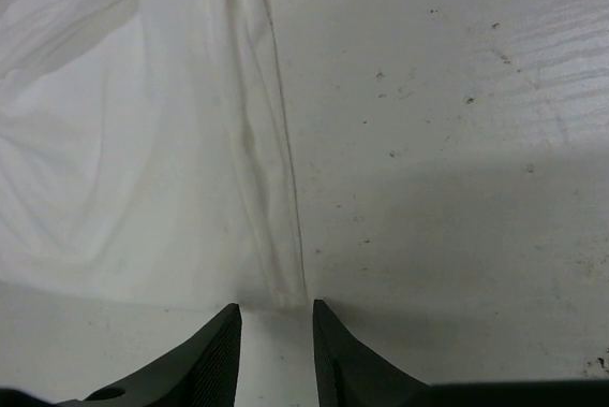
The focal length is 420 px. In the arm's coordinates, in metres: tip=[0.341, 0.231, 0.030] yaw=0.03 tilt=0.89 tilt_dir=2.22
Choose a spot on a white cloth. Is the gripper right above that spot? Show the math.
White cloth: at (118, 165)
Where the gripper would land: (293, 303)
Error right in the image: about -0.097 m
Error up in the image: about 0.053 m
Image right, in the arm's axes = (cos(yaw), sin(yaw)) = (cos(0.03), sin(0.03)) = (1.000, 0.030)
Image up, in the arm's axes = (-sin(yaw), cos(yaw)) = (-0.030, 1.000)
Move = error right * image right + error up * image up = -0.097 * (1.000, 0.030) + 0.053 * (-0.030, 1.000) = (-0.099, 0.050) m
Goal = tip + move = (0.341, 0.231) + (-0.099, 0.050) = (0.242, 0.281) m
Distance to move = sqrt((-0.099)^2 + 0.050^2) = 0.111 m
Lined up (within 0.02 m)? 0.111 >= 0.02, so no
